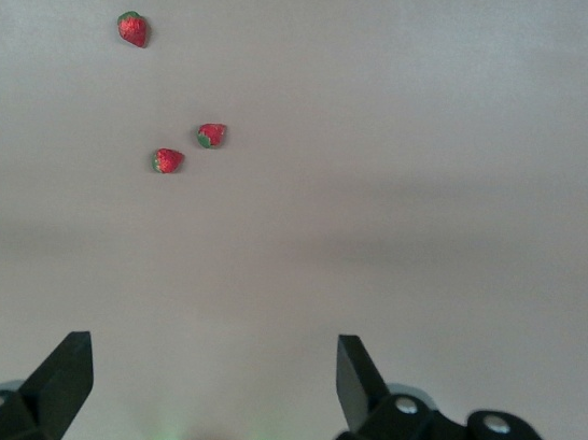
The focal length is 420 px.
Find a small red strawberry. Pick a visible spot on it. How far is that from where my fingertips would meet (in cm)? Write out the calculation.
Where the fingertips would meet: at (218, 342), depth ≈ 16.4 cm
Small red strawberry: at (131, 23), depth ≈ 47.9 cm
Ahead = object depth - fingertip depth = 47.9 - 16.4 = 31.5 cm
Right of the fingertips ≈ -12.1 cm
Down from the fingertips ≈ -25.4 cm
Total distance = √(ahead² + right² + down²) = √(31.5² + (-12.1)² + (-25.4)²) = 42.2 cm
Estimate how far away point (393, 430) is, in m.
0.096
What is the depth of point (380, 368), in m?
0.633
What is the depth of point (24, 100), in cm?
52.1
